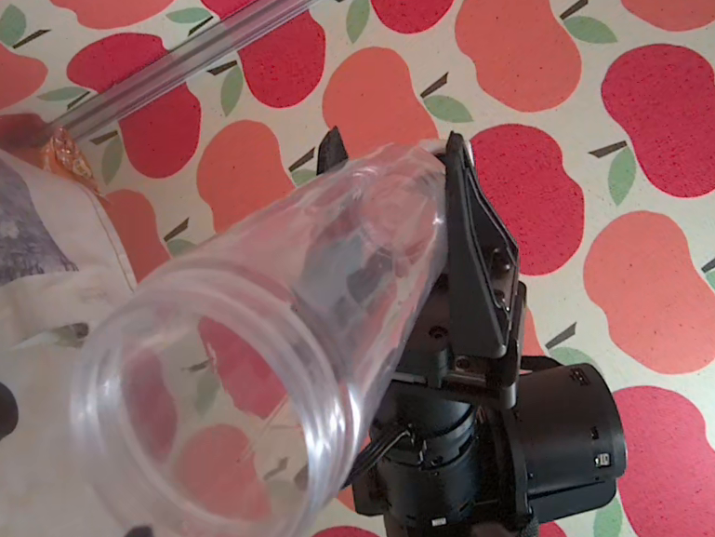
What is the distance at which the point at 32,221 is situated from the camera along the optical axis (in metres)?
0.61

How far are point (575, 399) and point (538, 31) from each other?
2.061ft

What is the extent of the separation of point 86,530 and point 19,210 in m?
0.33

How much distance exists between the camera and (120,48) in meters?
0.78

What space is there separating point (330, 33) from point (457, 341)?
2.323 ft

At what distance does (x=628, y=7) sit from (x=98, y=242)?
70.6cm

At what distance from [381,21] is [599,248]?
15.67 inches

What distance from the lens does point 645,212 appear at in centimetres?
79.1

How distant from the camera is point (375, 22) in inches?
32.92

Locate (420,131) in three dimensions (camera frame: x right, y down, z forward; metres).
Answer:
(0.082, -0.174, 0.827)

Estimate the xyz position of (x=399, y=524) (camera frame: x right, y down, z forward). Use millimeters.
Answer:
(18, 109, 304)

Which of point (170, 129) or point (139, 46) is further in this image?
point (170, 129)

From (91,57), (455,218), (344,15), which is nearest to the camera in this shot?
(455,218)

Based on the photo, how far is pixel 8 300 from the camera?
550 millimetres

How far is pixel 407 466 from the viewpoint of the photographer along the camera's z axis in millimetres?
275

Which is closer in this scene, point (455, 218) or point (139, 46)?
point (455, 218)

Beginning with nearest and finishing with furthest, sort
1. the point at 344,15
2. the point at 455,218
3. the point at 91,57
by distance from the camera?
the point at 455,218 → the point at 91,57 → the point at 344,15

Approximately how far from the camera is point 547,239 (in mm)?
806

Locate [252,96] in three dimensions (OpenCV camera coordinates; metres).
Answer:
(-0.152, -0.231, 0.859)

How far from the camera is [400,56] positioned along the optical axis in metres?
0.83

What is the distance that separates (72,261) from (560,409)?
513mm

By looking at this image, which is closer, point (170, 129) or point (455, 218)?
point (455, 218)

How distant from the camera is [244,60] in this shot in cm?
86.0
